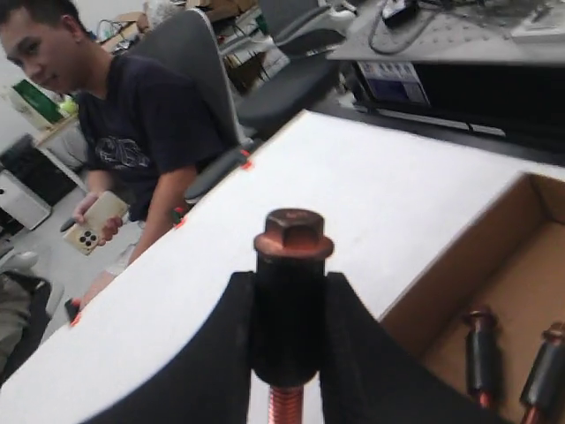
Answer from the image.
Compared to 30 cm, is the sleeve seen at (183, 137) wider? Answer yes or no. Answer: no
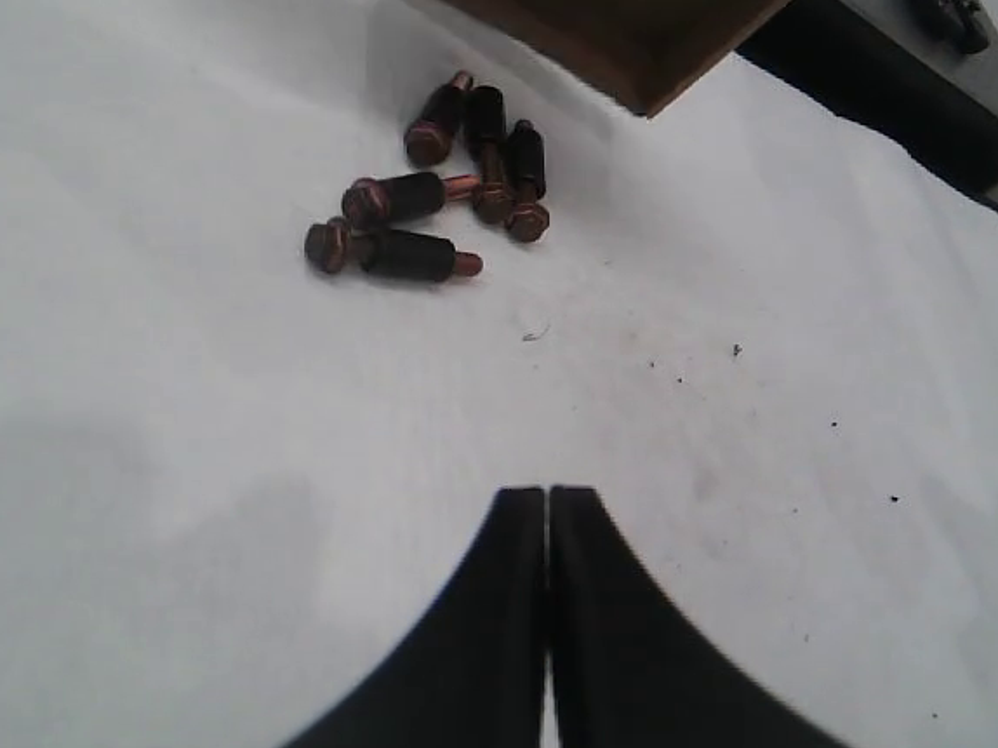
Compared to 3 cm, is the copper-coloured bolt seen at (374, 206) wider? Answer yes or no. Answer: no
